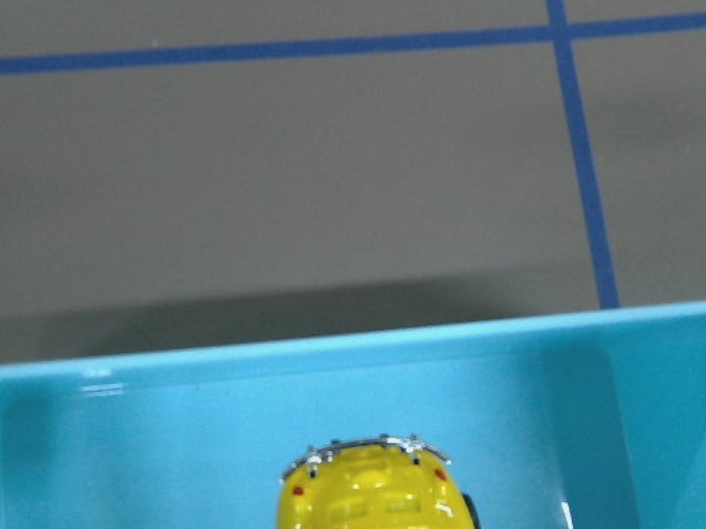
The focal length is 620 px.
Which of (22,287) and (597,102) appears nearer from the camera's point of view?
(22,287)

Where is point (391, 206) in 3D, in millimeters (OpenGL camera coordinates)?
(20, 31, -326)

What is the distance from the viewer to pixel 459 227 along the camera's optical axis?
326mm

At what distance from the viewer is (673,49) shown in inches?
13.89

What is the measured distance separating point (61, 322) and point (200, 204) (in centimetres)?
9.2

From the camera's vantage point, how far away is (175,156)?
1.064 ft

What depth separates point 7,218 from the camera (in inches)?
12.30

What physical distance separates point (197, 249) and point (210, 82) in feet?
0.303

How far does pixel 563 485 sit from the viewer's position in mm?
303

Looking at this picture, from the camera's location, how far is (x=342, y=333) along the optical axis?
311 millimetres

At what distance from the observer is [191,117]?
329 millimetres

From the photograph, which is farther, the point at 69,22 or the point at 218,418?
the point at 69,22

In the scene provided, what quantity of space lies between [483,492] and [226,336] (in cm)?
14.6

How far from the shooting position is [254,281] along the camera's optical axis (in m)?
0.314

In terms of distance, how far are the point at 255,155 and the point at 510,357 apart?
0.550 ft

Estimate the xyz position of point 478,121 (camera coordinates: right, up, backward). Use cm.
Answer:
(6.7, 7.7, -33.8)

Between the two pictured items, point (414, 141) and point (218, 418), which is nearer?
point (218, 418)

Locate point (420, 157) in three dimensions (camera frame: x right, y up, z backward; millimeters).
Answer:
(36, 57, -332)

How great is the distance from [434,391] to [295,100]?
169 mm

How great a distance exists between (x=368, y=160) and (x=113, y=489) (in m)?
0.208

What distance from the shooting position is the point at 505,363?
31.3 cm
